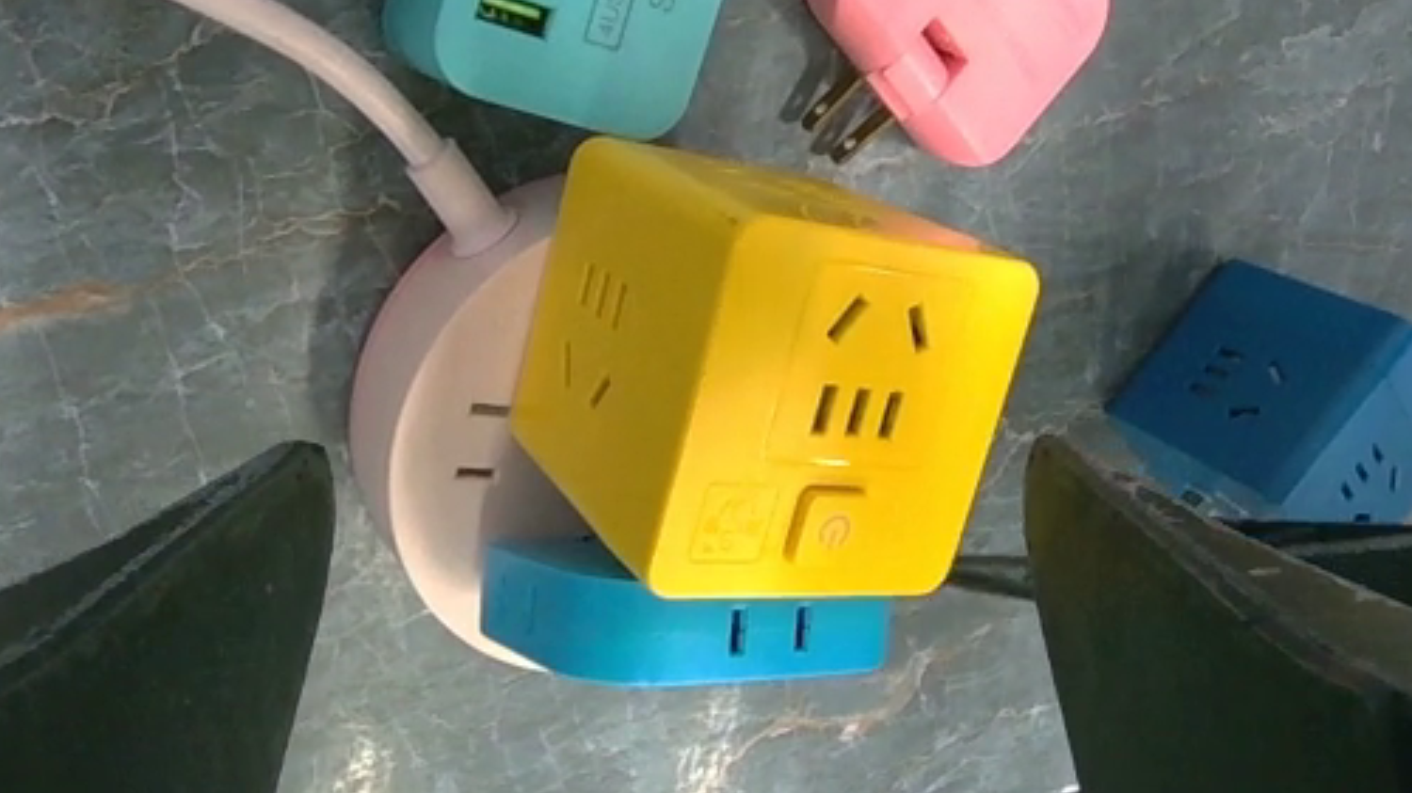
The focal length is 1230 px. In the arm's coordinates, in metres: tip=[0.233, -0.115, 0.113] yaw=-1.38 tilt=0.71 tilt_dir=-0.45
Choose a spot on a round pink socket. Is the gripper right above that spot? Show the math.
Round pink socket: pixel (427, 433)
Spot straight below the gripper: (470, 288)
Gap right in the picture ≈ -0.010 m
Gap up in the picture ≈ -0.025 m
Picture right, in the arm's axes = (cos(yaw), sin(yaw)) = (cos(-1.38), sin(-1.38)) = (0.190, -0.982)
Picture up, in the arm's axes = (-sin(yaw), cos(yaw)) = (0.982, 0.190)
Move = gap right × picture right + gap up × picture up = -0.010 × (0.190, -0.982) + (-0.025) × (0.982, 0.190) = (-0.026, 0.005) m
Goal = tip + move = (0.233, -0.115) + (-0.026, 0.005) = (0.207, -0.110) m
Length of the move = √((-0.026)² + 0.005²) = 0.026 m
Lined up (within 0.02 m)? 0.026 ≥ 0.02, so no
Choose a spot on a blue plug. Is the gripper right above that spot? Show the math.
Blue plug: pixel (687, 633)
Spot straight below the gripper: (470, 288)
Gap right in the picture ≈ 0.013 m
Gap up in the picture ≈ -0.042 m
Picture right, in the arm's axes = (cos(yaw), sin(yaw)) = (cos(-1.38), sin(-1.38)) = (0.190, -0.982)
Picture up, in the arm's axes = (-sin(yaw), cos(yaw)) = (0.982, 0.190)
Move = gap right × picture right + gap up × picture up = 0.013 × (0.190, -0.982) + (-0.042) × (0.982, 0.190) = (-0.039, -0.021) m
Goal = tip + move = (0.233, -0.115) + (-0.039, -0.021) = (0.194, -0.136) m
Length of the move = √((-0.039)² + (-0.021)²) = 0.044 m
Lined up (within 0.02 m)? 0.044 ≥ 0.02, so no
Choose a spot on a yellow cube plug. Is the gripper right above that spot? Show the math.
Yellow cube plug: pixel (772, 362)
Spot straight below the gripper: (470, 288)
Gap right in the picture ≈ 0.025 m
Gap up in the picture ≈ 0.002 m
Picture right, in the arm's axes = (cos(yaw), sin(yaw)) = (cos(-1.38), sin(-1.38)) = (0.190, -0.982)
Picture up, in the arm's axes = (-sin(yaw), cos(yaw)) = (0.982, 0.190)
Move = gap right × picture right + gap up × picture up = 0.025 × (0.190, -0.982) + 0.002 × (0.982, 0.190) = (0.007, -0.024) m
Goal = tip + move = (0.233, -0.115) + (0.007, -0.024) = (0.240, -0.139) m
Length of the move = √(0.007² + (-0.024)²) = 0.025 m
Lined up (within 0.02 m)? 0.025 ≥ 0.02, so no
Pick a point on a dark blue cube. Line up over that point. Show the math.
Dark blue cube: pixel (1280, 390)
Spot straight below the gripper: (470, 288)
Gap right in the picture ≈ 0.208 m
Gap up in the picture ≈ -0.056 m
Picture right, in the arm's axes = (cos(yaw), sin(yaw)) = (cos(-1.38), sin(-1.38)) = (0.190, -0.982)
Picture up, in the arm's axes = (-sin(yaw), cos(yaw)) = (0.982, 0.190)
Move = gap right × picture right + gap up × picture up = 0.208 × (0.190, -0.982) + (-0.056) × (0.982, 0.190) = (-0.015, -0.215) m
Goal = tip + move = (0.233, -0.115) + (-0.015, -0.215) = (0.218, -0.330) m
Length of the move = √((-0.015)² + (-0.215)²) = 0.216 m
Lined up already (within 0.02 m)? 0.216 ≥ 0.02, so no
